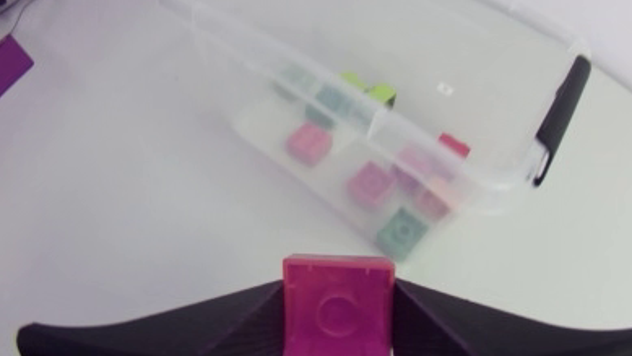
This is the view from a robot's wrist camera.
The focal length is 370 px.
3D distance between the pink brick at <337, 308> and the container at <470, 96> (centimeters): 27.1
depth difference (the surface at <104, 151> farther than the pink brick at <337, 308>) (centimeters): 27.8
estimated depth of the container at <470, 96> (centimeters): 30.4
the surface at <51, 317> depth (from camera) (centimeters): 26.9
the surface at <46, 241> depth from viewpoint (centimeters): 31.2
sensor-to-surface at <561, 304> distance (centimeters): 27.4
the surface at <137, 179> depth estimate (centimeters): 35.1
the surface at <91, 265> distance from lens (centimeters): 30.0
